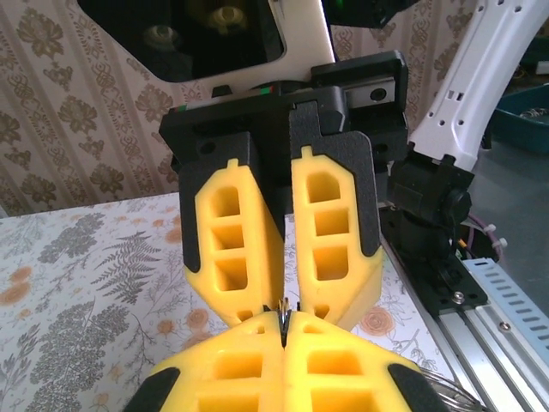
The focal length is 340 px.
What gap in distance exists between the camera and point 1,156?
24.88 inches

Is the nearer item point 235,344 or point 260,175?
point 235,344

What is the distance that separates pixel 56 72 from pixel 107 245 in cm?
30.6

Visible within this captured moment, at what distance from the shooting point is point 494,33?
319 mm

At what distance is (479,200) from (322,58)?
0.53m

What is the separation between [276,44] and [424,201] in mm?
305

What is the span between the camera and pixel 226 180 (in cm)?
11.1

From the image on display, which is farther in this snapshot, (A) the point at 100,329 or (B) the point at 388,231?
(B) the point at 388,231

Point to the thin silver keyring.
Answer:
(282, 319)

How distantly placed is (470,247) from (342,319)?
0.44 m

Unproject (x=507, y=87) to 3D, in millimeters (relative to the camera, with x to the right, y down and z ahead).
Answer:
(677, -349, 973)

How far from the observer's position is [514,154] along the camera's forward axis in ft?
2.09

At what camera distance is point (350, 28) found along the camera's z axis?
1.832 feet

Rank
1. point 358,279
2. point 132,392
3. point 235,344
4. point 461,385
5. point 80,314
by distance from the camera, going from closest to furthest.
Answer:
point 235,344 → point 358,279 → point 461,385 → point 132,392 → point 80,314

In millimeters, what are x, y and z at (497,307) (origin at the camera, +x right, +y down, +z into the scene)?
(251, 115, 376)

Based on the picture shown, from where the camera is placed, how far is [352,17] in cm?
19.3

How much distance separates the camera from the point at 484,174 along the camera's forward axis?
59.6 centimetres

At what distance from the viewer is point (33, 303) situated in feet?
1.49
